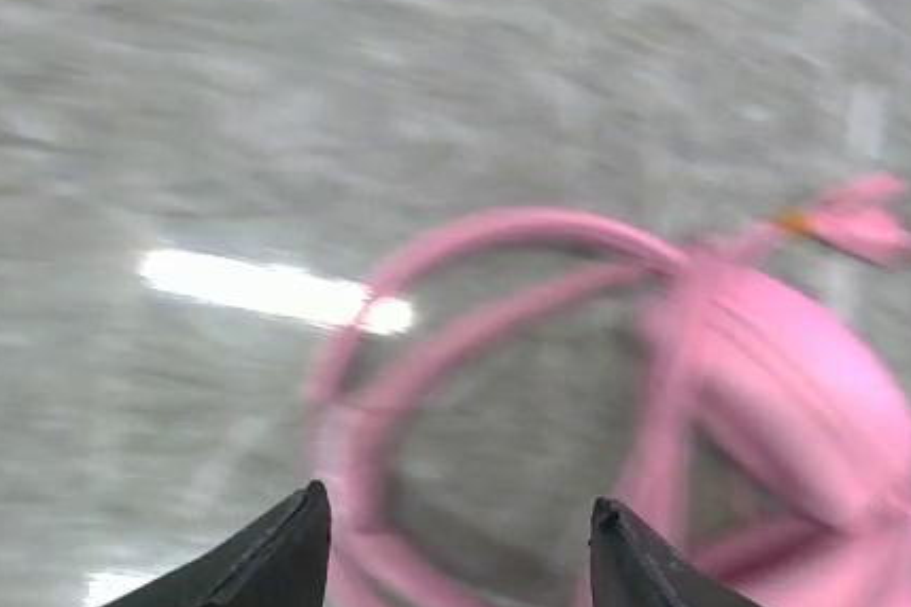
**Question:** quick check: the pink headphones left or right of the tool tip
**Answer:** right

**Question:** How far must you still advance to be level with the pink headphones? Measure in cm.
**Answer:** ~8.7 cm

